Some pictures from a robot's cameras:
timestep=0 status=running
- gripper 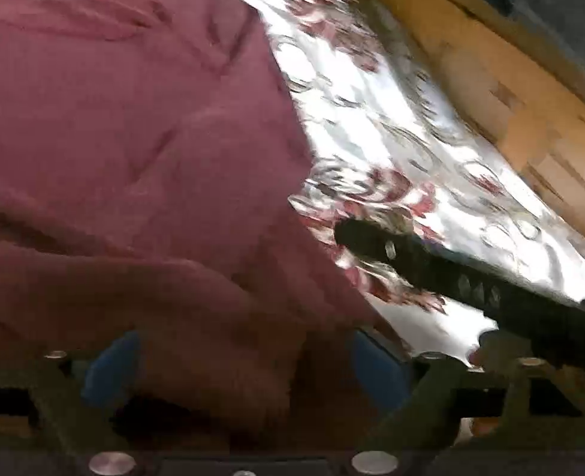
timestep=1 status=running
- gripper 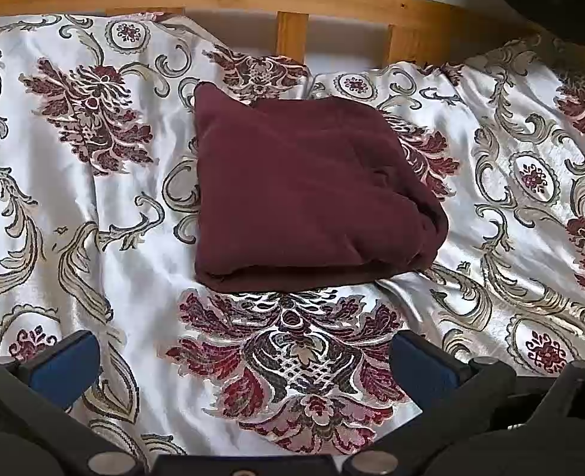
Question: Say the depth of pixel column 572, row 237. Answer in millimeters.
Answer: 436 mm

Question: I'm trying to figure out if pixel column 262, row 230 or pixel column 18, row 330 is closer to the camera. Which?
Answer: pixel column 18, row 330

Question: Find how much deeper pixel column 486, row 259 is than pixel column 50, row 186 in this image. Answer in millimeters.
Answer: 61 mm

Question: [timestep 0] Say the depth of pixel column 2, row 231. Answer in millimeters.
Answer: 215 mm

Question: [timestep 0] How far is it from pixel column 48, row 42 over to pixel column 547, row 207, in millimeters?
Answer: 599 mm

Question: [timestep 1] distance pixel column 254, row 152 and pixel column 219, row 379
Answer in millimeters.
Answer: 187 mm

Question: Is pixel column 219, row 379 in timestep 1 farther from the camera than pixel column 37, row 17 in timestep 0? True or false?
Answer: false

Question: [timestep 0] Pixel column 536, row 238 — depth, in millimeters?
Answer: 385 mm

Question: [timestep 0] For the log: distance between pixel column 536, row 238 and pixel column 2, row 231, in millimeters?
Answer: 431 mm

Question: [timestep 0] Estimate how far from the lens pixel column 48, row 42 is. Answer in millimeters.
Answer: 315 mm

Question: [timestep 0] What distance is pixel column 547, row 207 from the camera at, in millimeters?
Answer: 528 mm

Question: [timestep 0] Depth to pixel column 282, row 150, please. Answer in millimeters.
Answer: 399 mm

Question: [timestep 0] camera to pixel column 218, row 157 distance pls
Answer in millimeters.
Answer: 352 mm

